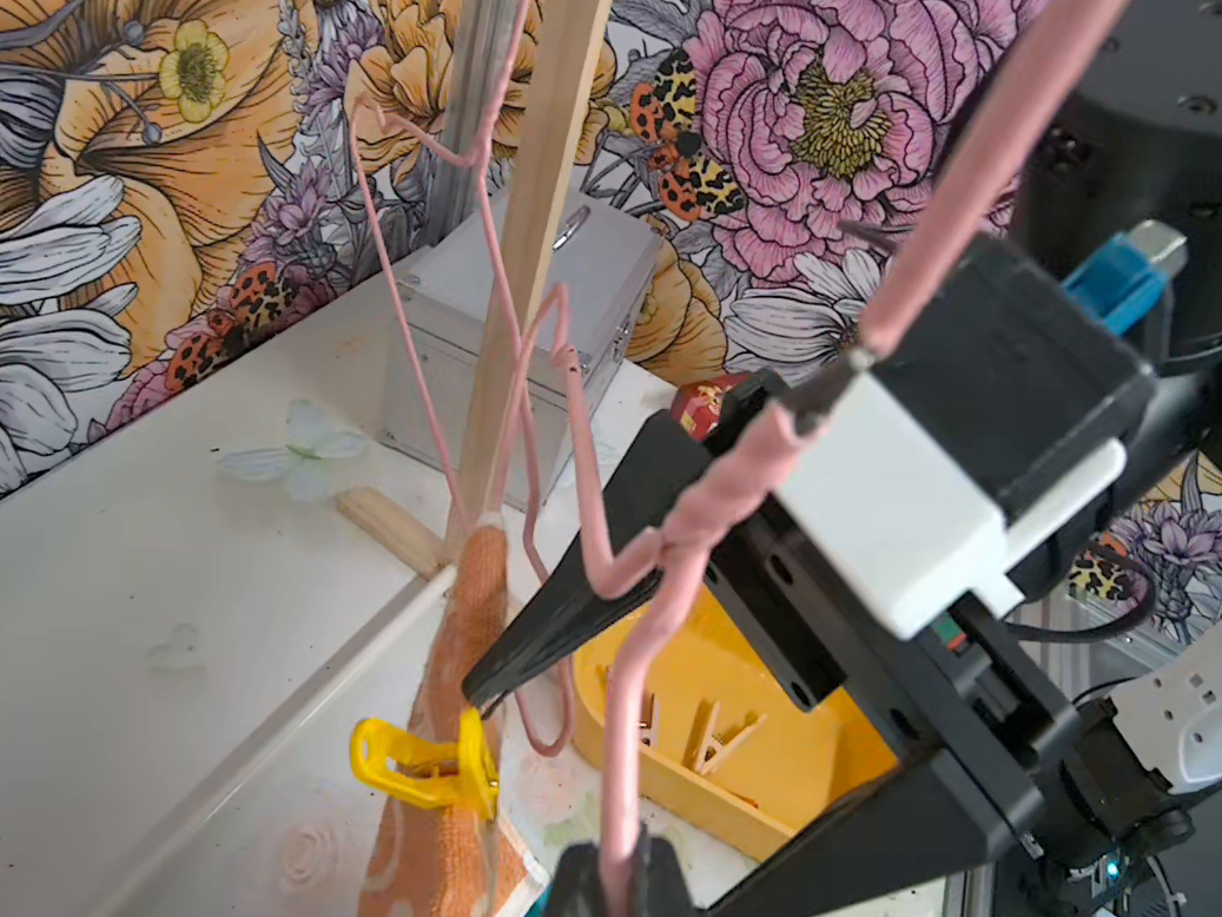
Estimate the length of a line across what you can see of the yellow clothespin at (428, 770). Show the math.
Real size ≈ 3.1 cm
Edges: (360, 779), (493, 763)
Apparent size = √((493 - 360)² + (779 - 763)²) = 134 px
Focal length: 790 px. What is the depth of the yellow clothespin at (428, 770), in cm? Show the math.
Distance = focal length × real size / apparent size = 790 × 3.1 / 134 = 18.3 cm
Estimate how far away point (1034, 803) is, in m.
0.15
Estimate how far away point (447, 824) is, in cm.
19.3
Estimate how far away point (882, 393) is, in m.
0.11
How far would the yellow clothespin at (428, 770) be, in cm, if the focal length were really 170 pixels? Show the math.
Distance = focal length × real size / apparent size = 170 × 3.1 / 134 = 3.9 cm
